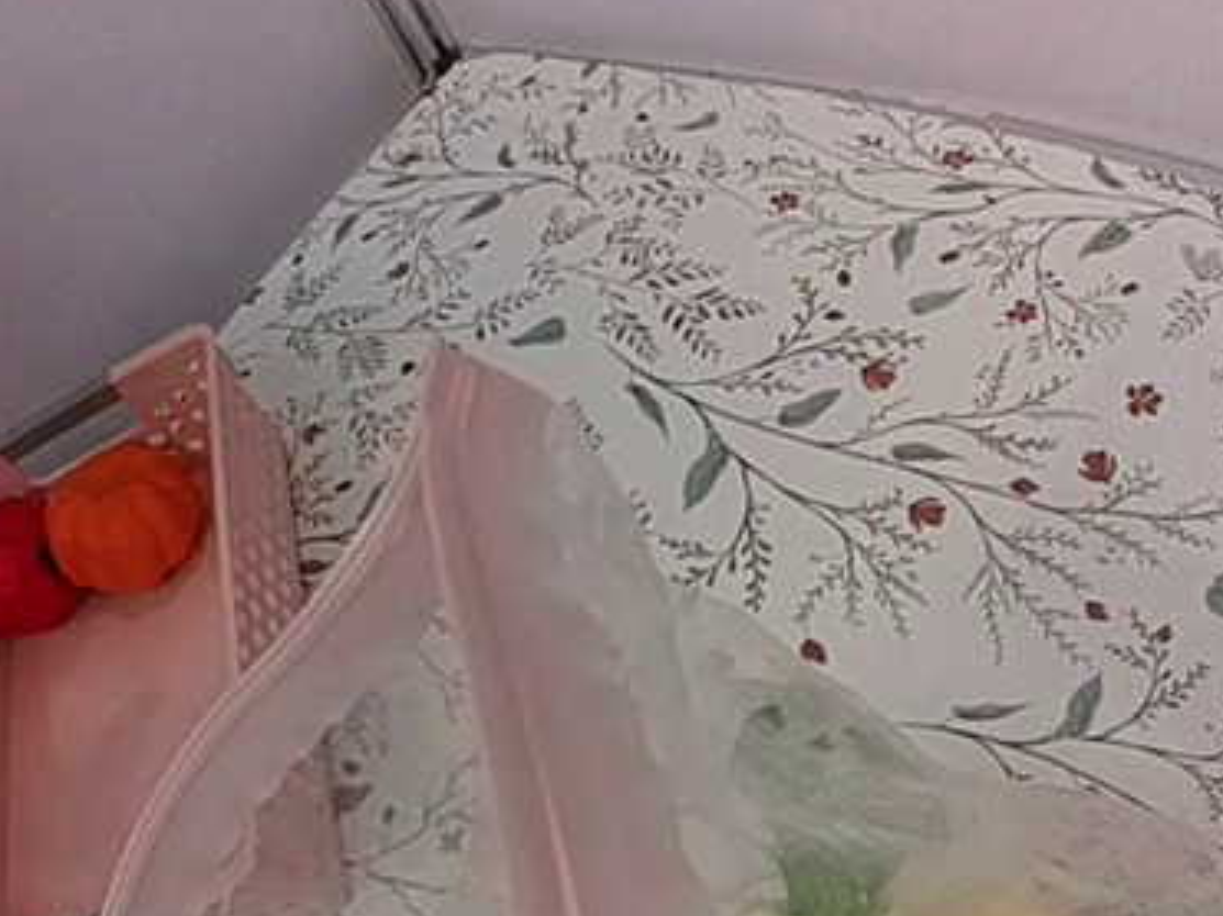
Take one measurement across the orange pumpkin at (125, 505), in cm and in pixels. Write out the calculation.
Physical size ≈ 7.4 cm
Edges: (125, 446), (125, 591)
Size in pixels = 591 − 446 = 145 px
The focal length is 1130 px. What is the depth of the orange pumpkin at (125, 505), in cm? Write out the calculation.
Depth = focal length × physical size / size in pixels = 1130 × 7.4 / 145 = 57.7 cm
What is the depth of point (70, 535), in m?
0.530
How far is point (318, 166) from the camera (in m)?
0.749
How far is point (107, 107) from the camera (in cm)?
61.2
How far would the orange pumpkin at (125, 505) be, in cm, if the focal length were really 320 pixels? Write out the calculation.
Depth = focal length × physical size / size in pixels = 320 × 7.4 / 145 = 16.3 cm
